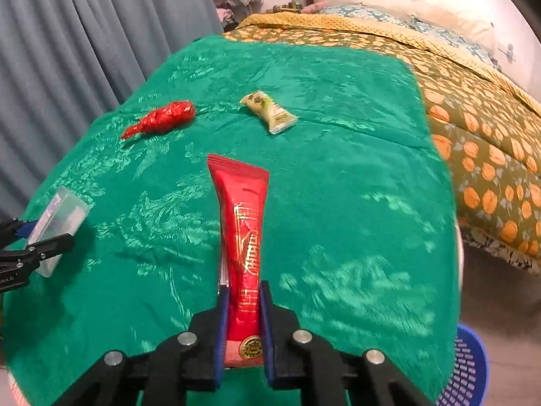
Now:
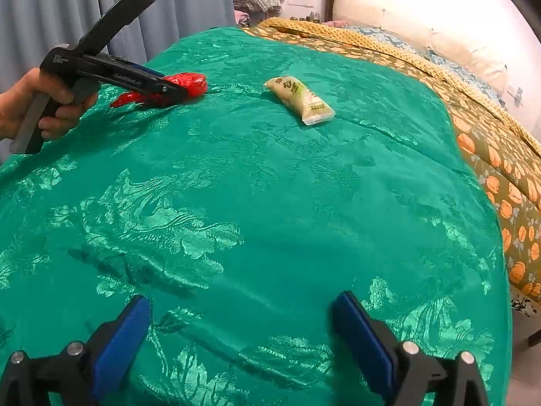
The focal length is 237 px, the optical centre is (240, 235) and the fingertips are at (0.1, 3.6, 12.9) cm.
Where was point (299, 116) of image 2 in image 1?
[267, 126]
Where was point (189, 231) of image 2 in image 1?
[192, 228]
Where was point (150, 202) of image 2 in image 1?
[164, 213]
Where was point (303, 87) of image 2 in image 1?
[269, 101]
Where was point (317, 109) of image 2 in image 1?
[280, 119]
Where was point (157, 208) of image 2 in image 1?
[170, 216]
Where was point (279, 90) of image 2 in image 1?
[252, 105]
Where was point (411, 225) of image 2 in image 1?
[357, 204]
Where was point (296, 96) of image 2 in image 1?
[264, 110]
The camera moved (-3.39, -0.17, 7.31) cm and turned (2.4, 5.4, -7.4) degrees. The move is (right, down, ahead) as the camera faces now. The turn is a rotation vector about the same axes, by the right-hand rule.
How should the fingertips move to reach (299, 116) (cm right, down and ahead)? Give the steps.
In image 1: (267, 126)
Lens distortion: noticeable, but triangulation still works here
Without the rotation = (267, 126) rotated by (-2.4, -5.4, 7.4) degrees = (257, 141)
Parallax in x = 257 - 299 = -42 px
Pixels from centre = 257 - 240 = 17 px
Depth = (focal length * move right - pixels from centre * move ahead) / parallax = (237 * (-3.39) - 17 * 7.31) / (-42) = (-803.43 - 124.27) / (-42) = -927.7 / (-42) = 22.1 cm
Right of the camera ~ 6.1 cm
Down from the camera ~ -12.6 cm
From the fingertips = (right, down, depth) - fingertips = (6.1, -12.6, 22.1) - (0.1, 3.6, 12.9) = (6.0, -16.2, 9.2) cm
Between the fingers? no
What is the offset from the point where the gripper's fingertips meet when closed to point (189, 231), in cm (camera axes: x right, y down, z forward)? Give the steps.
In image 1: (192, 228)
Lens distortion: small
Without the rotation = (192, 228) rotated by (-2.4, -5.4, 7.4) degrees = (169, 230)
Parallax in x = 169 - 189 = -20 px
Pixels from centre = 169 - 240 = -71 px
Depth = (focal length * move right - pixels from centre * move ahead) / parallax = (237 * (-3.39) - (-71) * 7.31) / (-20) = (-803.43 - (-519.01)) / (-20) = -284.42 / (-20) = 14.2 cm
Right of the camera = (x - centre x) * depth / focal length = (189 - 240) * 14.2 / 237 = -3.1 cm
Down from the camera = (y - centre y) * depth / focal length = (231 - 235) * 14.2 / 237 = -0.2 cm
From the fingertips = (right, down, depth) - fingertips = (-3.1, -0.2, 14.2) - (0.1, 3.6, 12.9) = (-3.2, -3.8, 1.3) cm
Between the fingers? no
